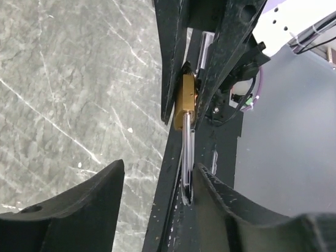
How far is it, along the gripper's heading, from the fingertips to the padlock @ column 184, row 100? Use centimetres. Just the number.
2.9
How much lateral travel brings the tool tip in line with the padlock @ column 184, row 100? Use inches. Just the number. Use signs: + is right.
0.6
